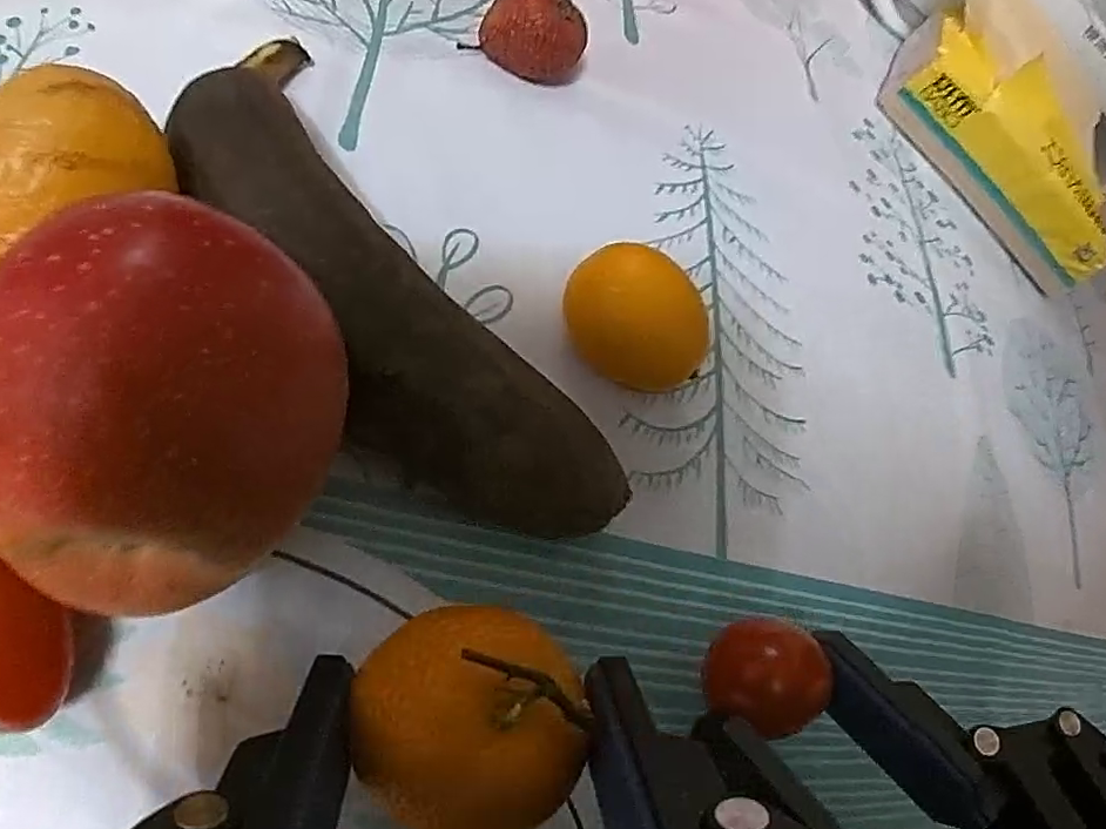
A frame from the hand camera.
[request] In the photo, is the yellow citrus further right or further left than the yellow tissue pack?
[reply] Left
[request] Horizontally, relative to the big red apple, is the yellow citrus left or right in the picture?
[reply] Right
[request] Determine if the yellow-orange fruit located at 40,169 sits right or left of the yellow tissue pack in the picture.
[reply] Left
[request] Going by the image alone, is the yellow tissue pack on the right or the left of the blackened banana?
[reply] Right
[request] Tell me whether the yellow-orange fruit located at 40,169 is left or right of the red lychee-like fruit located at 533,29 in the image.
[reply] Left
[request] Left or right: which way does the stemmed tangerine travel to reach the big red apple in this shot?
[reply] Left
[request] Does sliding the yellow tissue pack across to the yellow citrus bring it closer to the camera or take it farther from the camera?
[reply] Closer
